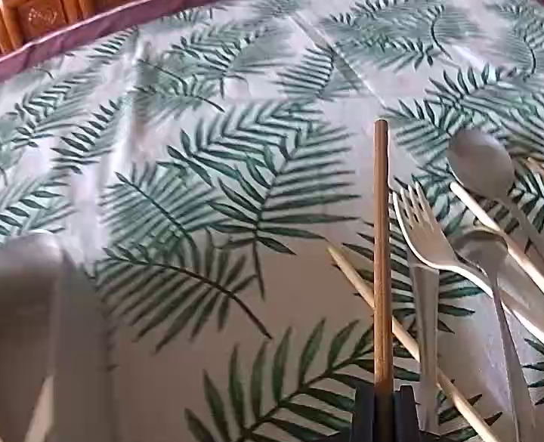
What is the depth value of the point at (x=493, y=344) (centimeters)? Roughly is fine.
approximately 19 cm

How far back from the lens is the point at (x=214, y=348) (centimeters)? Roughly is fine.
approximately 22 cm

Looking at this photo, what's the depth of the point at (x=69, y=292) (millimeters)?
approximately 205 mm

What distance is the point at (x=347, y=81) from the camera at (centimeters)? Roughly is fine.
approximately 37 cm

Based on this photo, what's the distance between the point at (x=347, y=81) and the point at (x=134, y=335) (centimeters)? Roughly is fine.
approximately 26 cm

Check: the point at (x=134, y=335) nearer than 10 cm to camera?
no

